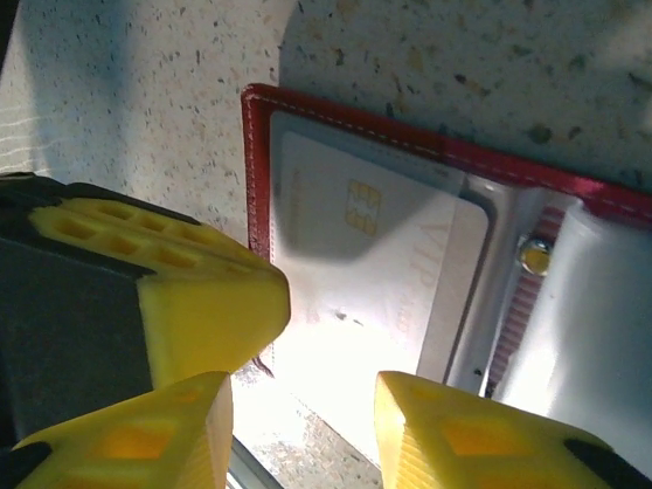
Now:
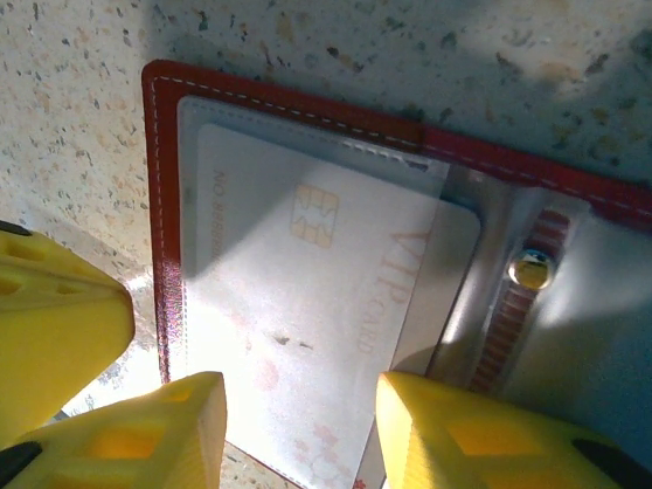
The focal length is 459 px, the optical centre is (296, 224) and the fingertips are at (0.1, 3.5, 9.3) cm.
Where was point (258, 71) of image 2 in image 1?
[390, 99]
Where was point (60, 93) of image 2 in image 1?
[214, 122]
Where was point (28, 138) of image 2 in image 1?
[186, 161]
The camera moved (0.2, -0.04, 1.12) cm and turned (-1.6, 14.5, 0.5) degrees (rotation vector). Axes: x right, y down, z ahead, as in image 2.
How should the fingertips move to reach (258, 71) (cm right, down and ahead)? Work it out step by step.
Match in image 1: (390, 99)
Lens distortion: small
Corrected for the turn = (390, 99) rotated by (1.6, -14.5, -0.5) degrees = (272, 87)
Parallax in y = 87 - 71 = 16 px
Pixels from centre = 87 - 224 = -137 px
Depth = (focal length · move down - pixels from centre · move ahead) / parallax = (459 · (-0.04) - (-137) · 1.12) / 16 = (-18.36 - (-153.44)) / 16 = 135.08 / 16 = 8.4 cm
Right of the camera = (x - centre x) · depth / focal length = (258 - 296) · 8.4 / 459 = -0.7 cm
Down from the camera = (y - centre y) · depth / focal length = (71 - 224) · 8.4 / 459 = -2.8 cm
Offset = (right, down, depth) - fingertips = (-0.7, -2.8, 8.4) - (0.1, 3.5, 9.3) = (-0.8, -6.3, -0.9) cm
Would closing now pinch that exact spot? no
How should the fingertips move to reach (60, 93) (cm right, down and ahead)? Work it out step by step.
Match in image 1: (214, 122)
Lens distortion: small, but there's too little parallax to triangulate reliably
Depth by eye ≈ 12.5 cm
Right of the camera = (x - centre x) · depth / focal length = (60 - 296) · 12.5 / 459 = -6.4 cm
Down from the camera = (y - centre y) · depth / focal length = (93 - 224) · 12.5 / 459 = -3.6 cm
Offset = (right, down, depth) - fingertips = (-6.4, -3.6, 12.5) - (0.1, 3.5, 9.3) = (-6.5, -7.1, 3.2) cm
Would closing now pinch that exact spot? no
